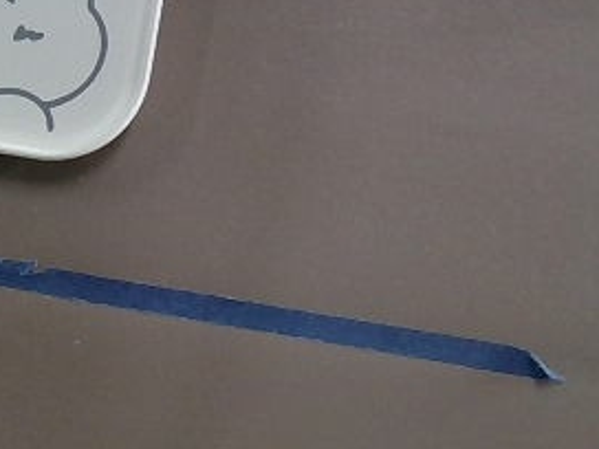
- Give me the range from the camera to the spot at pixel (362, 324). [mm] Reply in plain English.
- Roughly 364 mm.
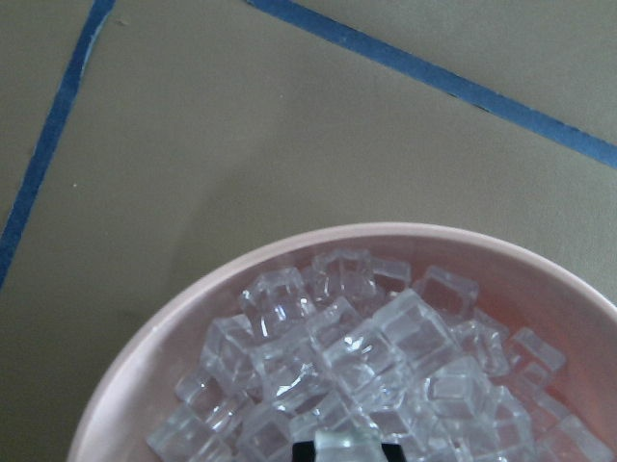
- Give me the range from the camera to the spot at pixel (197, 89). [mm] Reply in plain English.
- Roughly 222 mm.
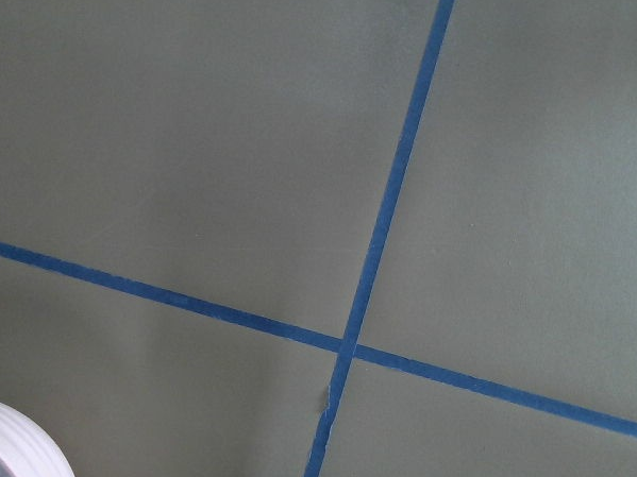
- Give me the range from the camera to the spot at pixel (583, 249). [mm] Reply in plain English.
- Roughly 339 mm.
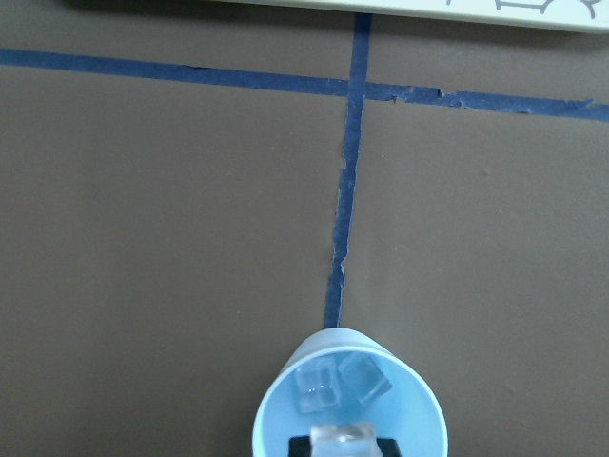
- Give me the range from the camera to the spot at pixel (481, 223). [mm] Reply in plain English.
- Roughly 253 mm.
